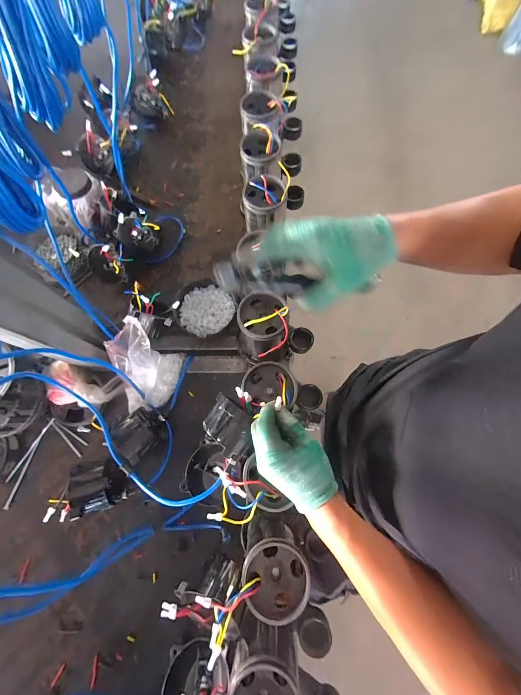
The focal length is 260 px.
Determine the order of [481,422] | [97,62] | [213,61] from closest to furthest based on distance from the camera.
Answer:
[481,422]
[97,62]
[213,61]

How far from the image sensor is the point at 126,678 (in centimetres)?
46.8

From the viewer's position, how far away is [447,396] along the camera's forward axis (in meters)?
0.264

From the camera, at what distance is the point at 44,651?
1.568 feet

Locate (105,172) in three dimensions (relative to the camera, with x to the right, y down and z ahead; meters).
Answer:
(-0.457, -0.517, 0.780)

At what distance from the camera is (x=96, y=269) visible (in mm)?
659

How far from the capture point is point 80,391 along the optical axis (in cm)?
53.2

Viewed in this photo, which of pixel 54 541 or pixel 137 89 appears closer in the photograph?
pixel 54 541

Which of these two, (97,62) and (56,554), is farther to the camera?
(97,62)

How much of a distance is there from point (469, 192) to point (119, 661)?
10.062ft

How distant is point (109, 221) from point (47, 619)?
83.3cm

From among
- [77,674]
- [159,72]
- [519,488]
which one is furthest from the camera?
[159,72]

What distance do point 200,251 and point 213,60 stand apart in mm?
907

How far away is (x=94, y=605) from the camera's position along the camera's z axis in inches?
19.98

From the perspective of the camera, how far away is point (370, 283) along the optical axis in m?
0.308

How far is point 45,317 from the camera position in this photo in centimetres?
41.9

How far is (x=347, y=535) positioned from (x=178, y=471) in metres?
0.352

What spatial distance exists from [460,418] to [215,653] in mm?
391

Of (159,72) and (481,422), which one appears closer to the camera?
(481,422)

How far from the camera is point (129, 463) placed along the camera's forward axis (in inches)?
18.90

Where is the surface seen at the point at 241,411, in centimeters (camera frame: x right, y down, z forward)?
(-2.8, 9.4, 38.7)

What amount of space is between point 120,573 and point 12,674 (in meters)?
0.221

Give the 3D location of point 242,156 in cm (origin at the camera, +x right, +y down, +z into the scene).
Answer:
(-3.9, -41.3, 57.2)
